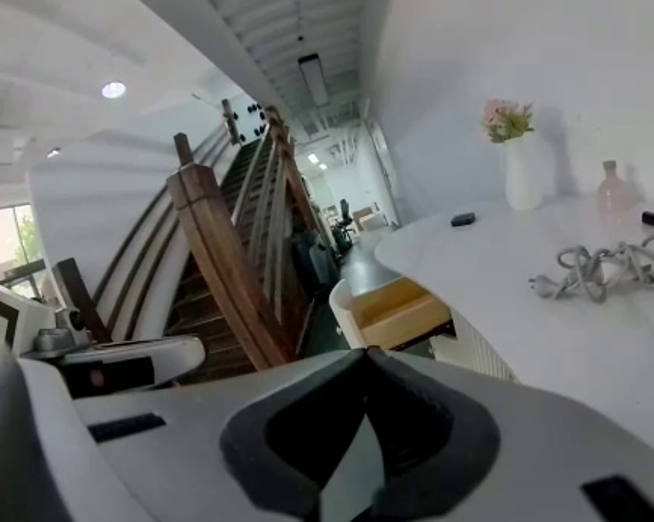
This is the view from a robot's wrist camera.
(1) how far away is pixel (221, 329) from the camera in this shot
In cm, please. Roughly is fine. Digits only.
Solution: 182
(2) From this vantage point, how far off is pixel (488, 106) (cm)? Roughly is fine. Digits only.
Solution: 41
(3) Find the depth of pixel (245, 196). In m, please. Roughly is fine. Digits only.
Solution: 1.36
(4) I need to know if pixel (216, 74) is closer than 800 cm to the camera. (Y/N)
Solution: Y
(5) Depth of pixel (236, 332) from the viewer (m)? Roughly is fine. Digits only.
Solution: 1.02
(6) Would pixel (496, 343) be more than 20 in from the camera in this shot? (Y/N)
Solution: N
